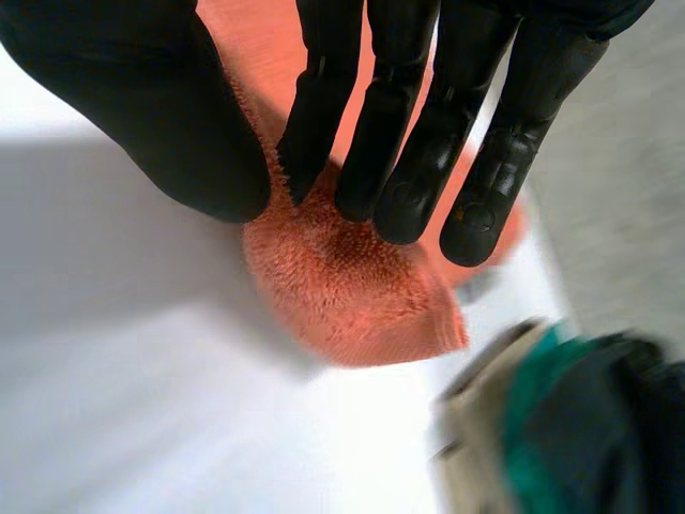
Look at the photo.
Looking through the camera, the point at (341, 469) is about 21cm away.
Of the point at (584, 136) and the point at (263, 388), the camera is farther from the point at (584, 136).
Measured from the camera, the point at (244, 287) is 20cm away.
